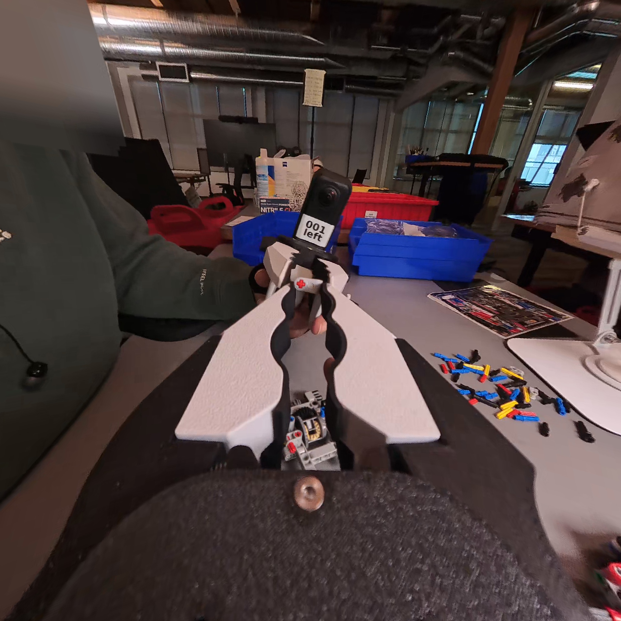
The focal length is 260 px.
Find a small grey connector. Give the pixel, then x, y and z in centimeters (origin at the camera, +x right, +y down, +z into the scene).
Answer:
(310, 285), at (0.0, -1.4, 14.5)

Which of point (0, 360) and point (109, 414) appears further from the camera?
point (109, 414)

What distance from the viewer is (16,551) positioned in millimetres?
163

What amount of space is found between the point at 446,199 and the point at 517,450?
170.25 inches

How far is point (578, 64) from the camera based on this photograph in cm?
374.6

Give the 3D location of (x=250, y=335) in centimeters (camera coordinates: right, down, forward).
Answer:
(-2.2, 0.9, 9.5)

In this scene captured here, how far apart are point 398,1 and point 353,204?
3.871 metres

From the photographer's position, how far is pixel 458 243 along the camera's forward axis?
0.559 metres

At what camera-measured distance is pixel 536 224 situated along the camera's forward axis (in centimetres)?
169.8

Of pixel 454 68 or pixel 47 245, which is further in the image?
pixel 454 68

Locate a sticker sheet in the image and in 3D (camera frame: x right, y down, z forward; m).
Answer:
(497, 312), at (0.349, 0.004, 0.486)

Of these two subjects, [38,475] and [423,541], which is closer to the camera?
[423,541]

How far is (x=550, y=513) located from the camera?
0.642ft

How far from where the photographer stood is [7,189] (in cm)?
21.8

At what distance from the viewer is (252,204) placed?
4.493 ft

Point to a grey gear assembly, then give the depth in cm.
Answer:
[309, 433], 23.0 cm

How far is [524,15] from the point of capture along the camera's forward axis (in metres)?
3.131

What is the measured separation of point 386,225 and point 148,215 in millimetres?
963

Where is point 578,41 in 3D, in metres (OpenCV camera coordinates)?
(3.780, -3.799, 3.675)

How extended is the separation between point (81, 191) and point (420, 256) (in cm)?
58.7
